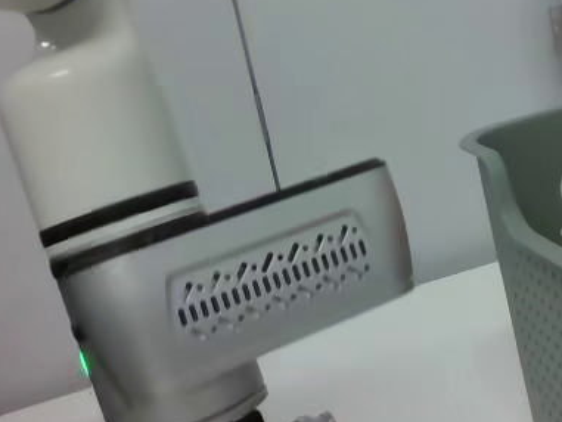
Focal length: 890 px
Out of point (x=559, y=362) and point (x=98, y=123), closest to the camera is point (x=98, y=123).
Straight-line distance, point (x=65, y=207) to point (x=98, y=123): 33 mm.
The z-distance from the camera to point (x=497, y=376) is 637 mm.
